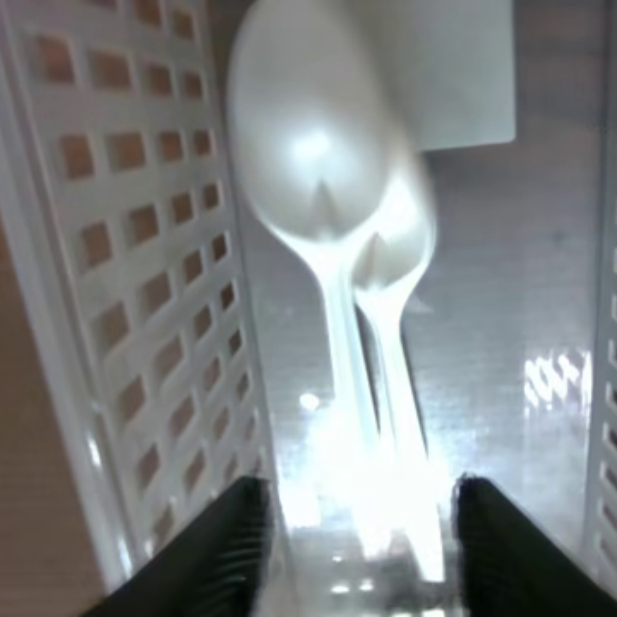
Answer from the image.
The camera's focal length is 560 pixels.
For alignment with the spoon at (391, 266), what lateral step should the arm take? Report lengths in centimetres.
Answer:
I'd say 1.0 centimetres to the right.
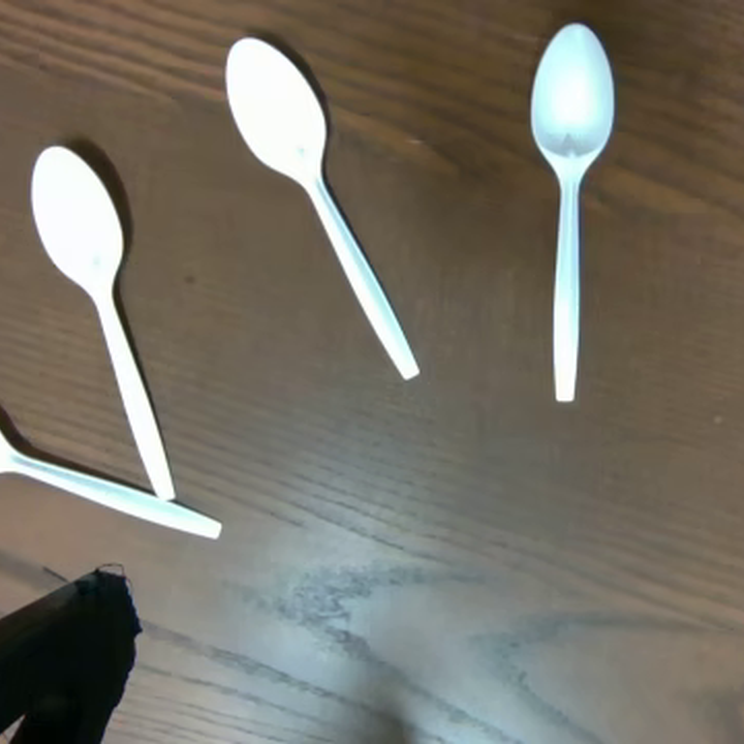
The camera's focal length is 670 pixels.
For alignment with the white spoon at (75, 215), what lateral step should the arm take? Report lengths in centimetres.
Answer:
I'd say 16.8 centimetres to the left.
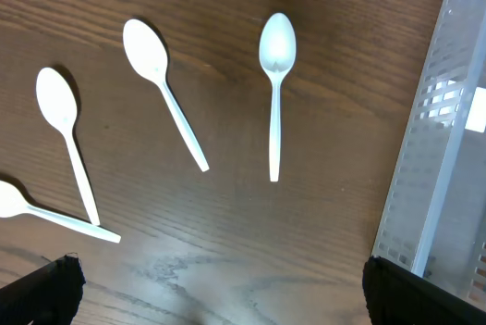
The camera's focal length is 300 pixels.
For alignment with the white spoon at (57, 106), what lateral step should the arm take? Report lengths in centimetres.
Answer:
I'd say 16.7 centimetres to the left.
